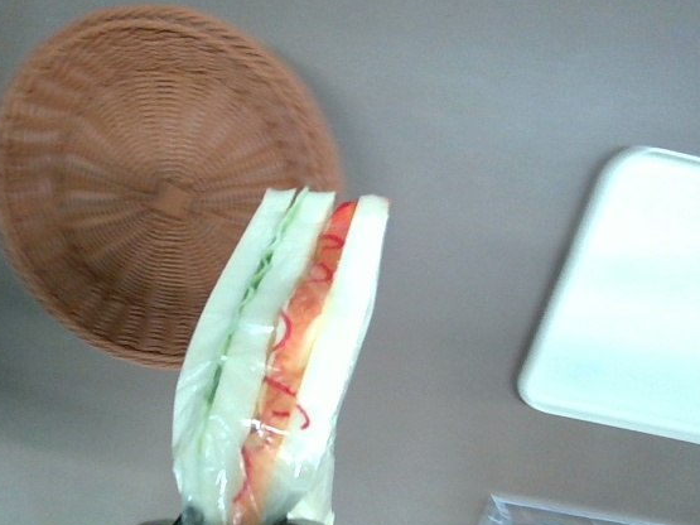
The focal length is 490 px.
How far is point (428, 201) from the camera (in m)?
0.443
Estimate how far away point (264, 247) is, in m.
0.171
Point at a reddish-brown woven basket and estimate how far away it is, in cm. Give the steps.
Position in the image: (148, 125)
Endpoints: (32, 290), (256, 43)
Apparent span = √((256 − 32)² + (290 − 43)²) = 333 px
Actual span ≈ 28.2 cm
Depth = focal length × actual span / apparent span = 490 × 28.2 / 333 = 41.5 cm
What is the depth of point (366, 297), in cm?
15.6
